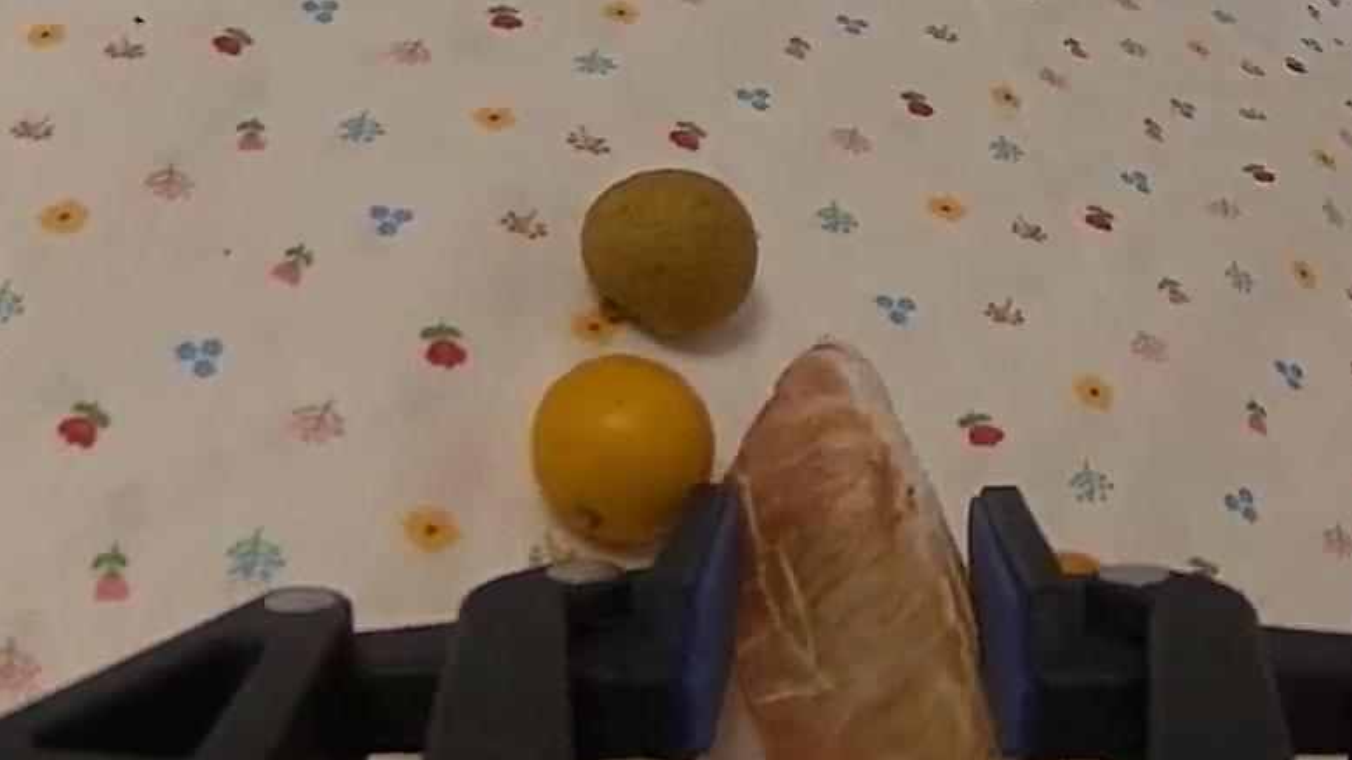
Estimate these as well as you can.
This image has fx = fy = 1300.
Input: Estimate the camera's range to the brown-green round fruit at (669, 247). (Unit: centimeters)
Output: Around 19.7 centimeters.
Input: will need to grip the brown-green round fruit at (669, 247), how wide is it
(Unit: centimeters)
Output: About 2.8 centimeters across.
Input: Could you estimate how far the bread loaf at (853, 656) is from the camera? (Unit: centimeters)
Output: Depth: 14.4 centimeters.
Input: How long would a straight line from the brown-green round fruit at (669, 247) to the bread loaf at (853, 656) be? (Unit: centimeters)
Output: Roughly 7.6 centimeters in a straight line.
